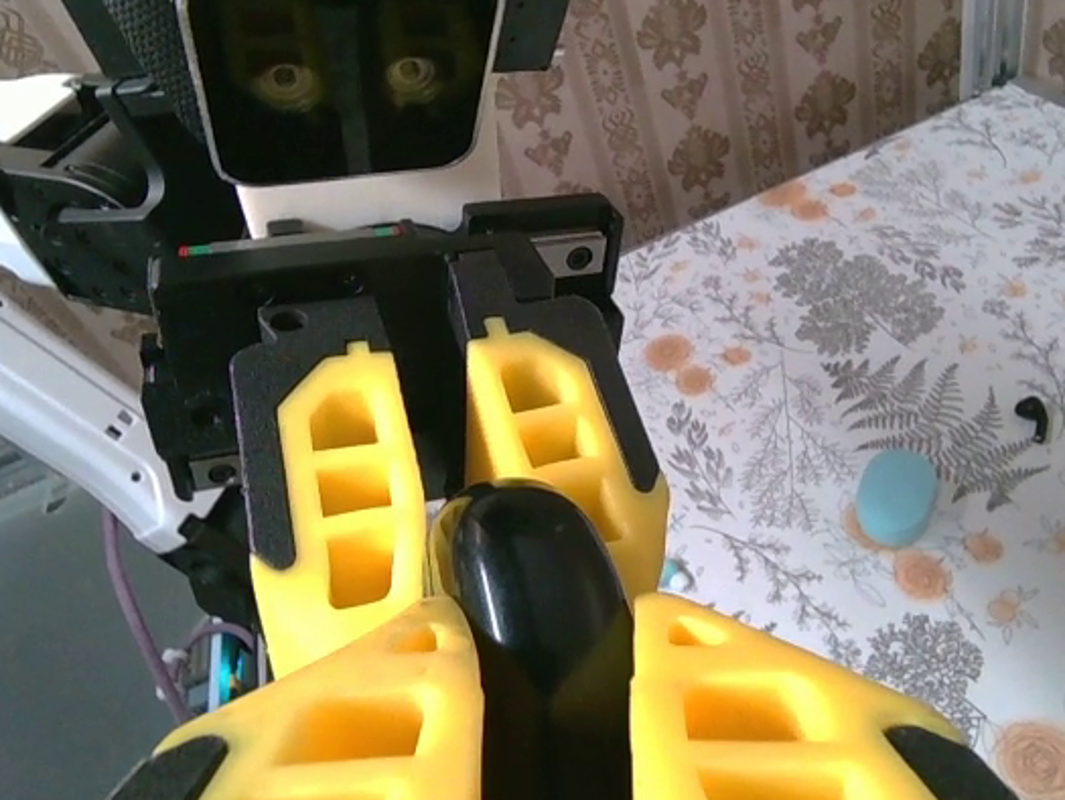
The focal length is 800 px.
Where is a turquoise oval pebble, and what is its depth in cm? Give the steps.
Pixel: (899, 480)
Edge pixels: (884, 546), (906, 451)
Size in pixels = sqrt((906 - 884)^2 + (546 - 451)^2) = 98 px
Real size: about 6.0 cm
Distance from the camera = focal length * real size / size in pixels = 800 * 6.0 / 98 = 49.0 cm
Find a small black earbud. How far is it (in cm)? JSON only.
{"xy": [1031, 409], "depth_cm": 49.9}
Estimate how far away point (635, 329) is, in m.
0.68
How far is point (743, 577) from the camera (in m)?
0.48
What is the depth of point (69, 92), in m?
0.27
